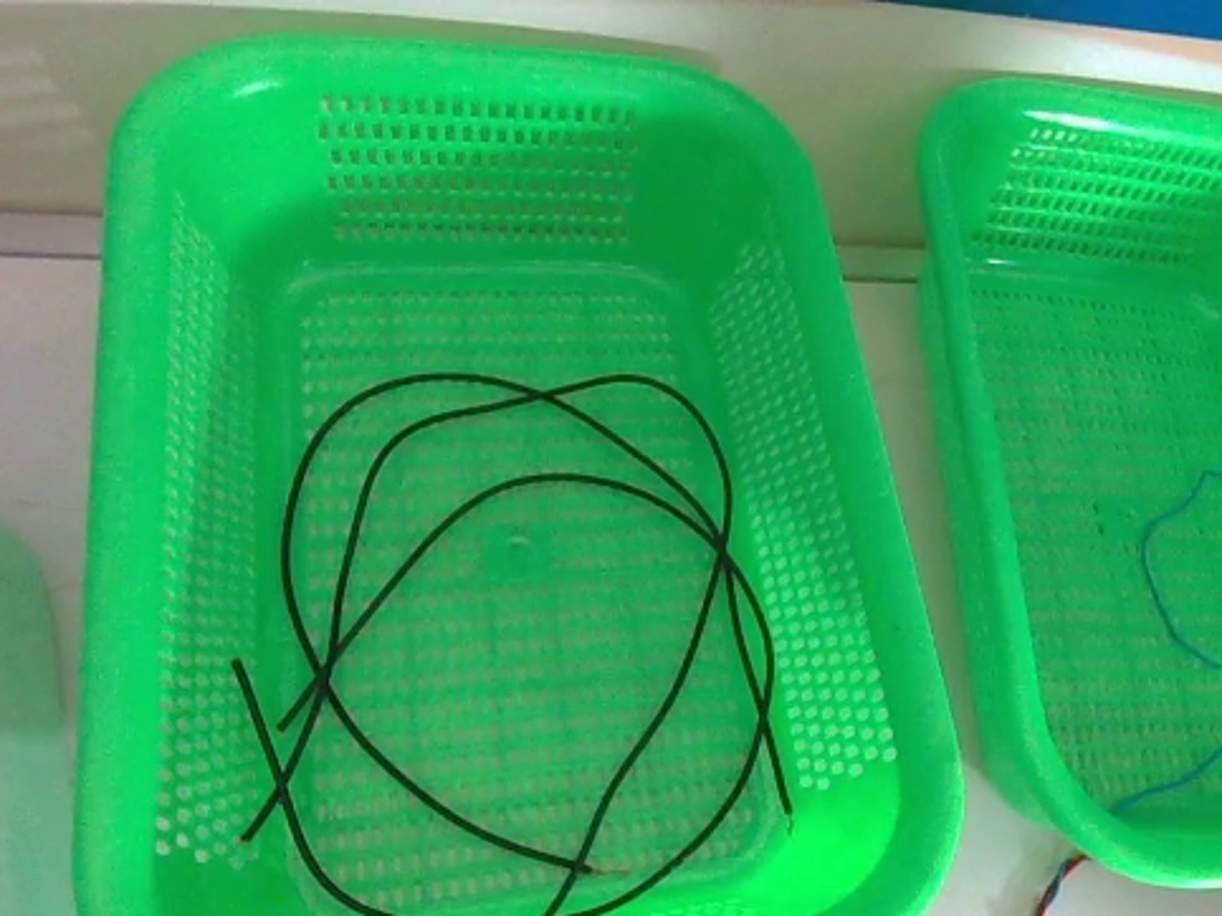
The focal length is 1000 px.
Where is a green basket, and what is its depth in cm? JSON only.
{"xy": [342, 216], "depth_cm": 43.6}
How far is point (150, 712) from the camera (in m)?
0.29
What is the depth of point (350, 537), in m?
0.41
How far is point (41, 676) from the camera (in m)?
0.35
